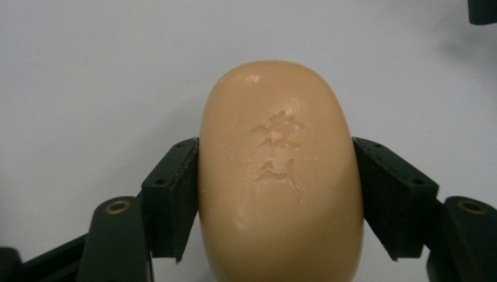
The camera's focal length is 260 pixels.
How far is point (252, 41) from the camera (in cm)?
20.6
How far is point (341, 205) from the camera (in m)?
0.077
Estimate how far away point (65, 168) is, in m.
0.155
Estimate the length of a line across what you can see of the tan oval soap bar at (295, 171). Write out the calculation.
Actual size ≈ 5.3 cm
Opposite edges: (198, 171), (358, 171)
Size in the image = 358 - 198 = 160 px
